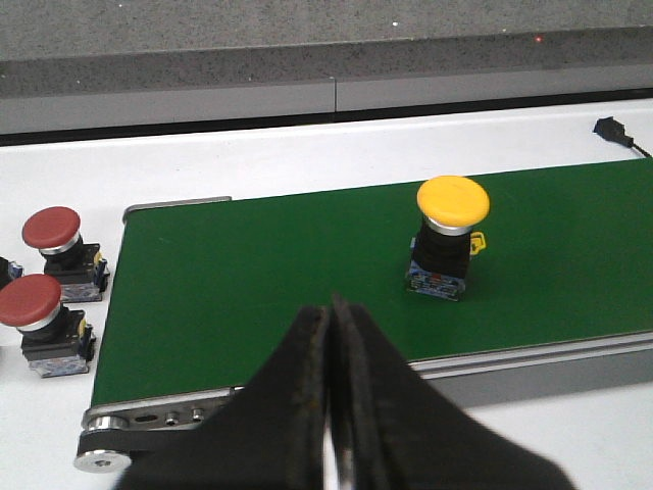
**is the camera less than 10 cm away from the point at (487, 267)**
nope

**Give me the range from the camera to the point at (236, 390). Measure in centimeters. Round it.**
27 cm from the camera.

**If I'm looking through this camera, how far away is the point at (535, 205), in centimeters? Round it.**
Roughly 37 cm from the viewpoint.

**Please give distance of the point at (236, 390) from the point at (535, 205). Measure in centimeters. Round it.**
Somewhere around 25 cm.

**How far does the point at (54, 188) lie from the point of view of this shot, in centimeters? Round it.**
The depth is 49 cm.

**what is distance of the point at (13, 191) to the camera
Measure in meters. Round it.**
I'd say 0.48 m.

